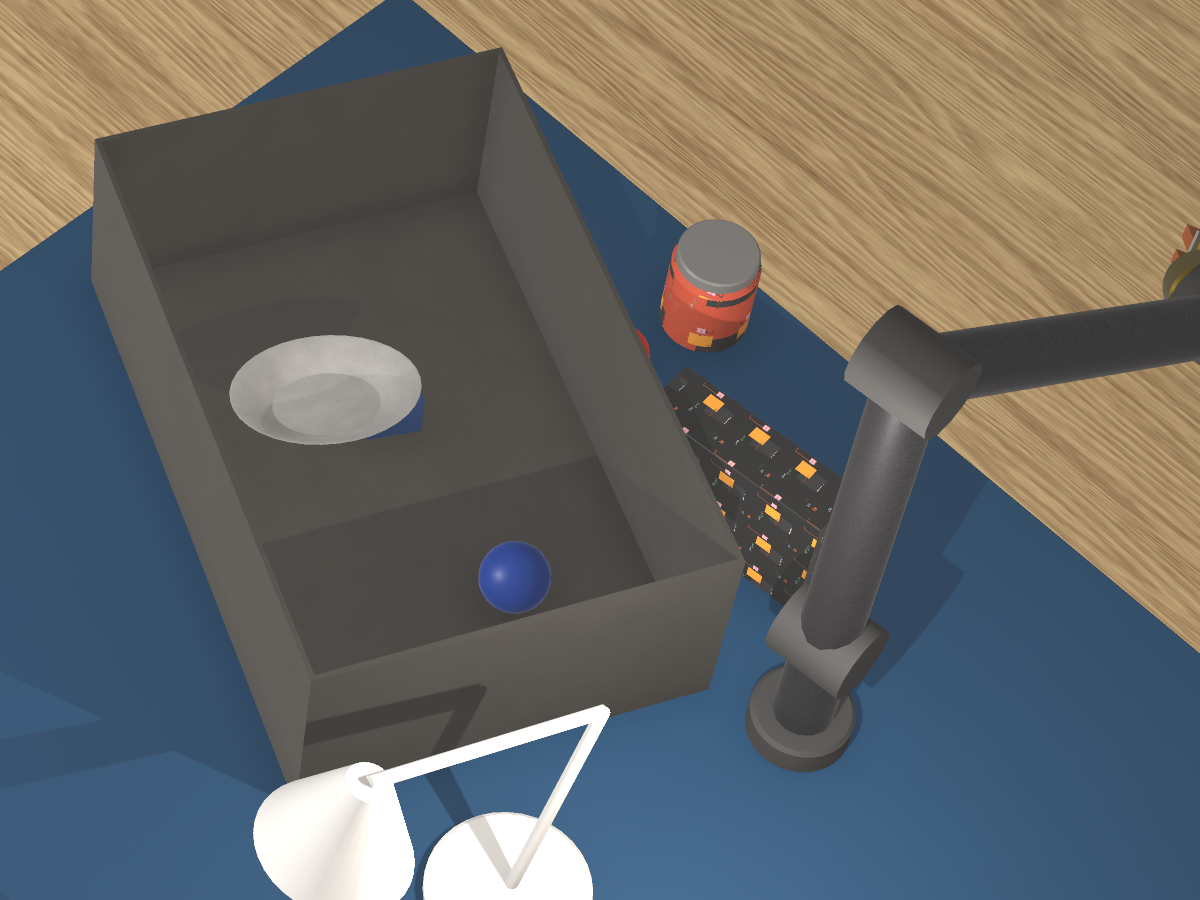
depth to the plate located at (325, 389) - 3.59 m
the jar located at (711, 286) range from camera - 3.65 m
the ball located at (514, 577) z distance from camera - 3.49 m
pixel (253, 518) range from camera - 3.57 m
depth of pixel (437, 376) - 3.68 m
